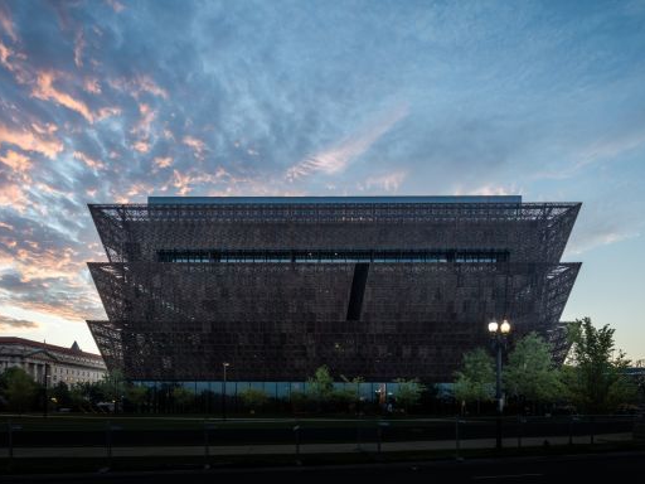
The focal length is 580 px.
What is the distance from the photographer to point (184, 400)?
8025cm

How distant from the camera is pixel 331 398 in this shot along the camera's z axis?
74.5 metres

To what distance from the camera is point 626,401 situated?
40.0 m

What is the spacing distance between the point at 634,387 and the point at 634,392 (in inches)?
14.7

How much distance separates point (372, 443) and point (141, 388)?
187ft

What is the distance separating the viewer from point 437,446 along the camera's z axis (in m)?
29.4

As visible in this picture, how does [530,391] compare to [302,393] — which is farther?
[302,393]

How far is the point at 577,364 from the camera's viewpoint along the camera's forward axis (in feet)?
129

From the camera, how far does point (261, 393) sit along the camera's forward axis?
76690 mm

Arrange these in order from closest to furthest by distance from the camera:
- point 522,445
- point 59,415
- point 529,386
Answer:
1. point 522,445
2. point 529,386
3. point 59,415

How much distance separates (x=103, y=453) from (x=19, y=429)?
366 cm

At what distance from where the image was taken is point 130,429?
27.1m

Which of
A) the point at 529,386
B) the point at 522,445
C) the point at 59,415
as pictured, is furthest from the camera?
the point at 59,415

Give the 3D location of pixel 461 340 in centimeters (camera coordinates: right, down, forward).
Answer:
(1932, 1375, 7940)

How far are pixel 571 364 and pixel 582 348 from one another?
5.63 meters

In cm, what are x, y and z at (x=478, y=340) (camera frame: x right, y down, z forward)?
(2150, 1369, 7904)

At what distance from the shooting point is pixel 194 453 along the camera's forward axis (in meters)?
26.2

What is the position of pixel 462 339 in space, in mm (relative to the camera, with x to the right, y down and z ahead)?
(19463, 13549, 79269)

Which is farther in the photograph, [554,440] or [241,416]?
[241,416]

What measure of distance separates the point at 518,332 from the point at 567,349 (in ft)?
25.1

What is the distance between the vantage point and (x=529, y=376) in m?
60.1

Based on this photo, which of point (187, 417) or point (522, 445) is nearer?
point (522, 445)

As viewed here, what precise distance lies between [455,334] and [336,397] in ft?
61.3
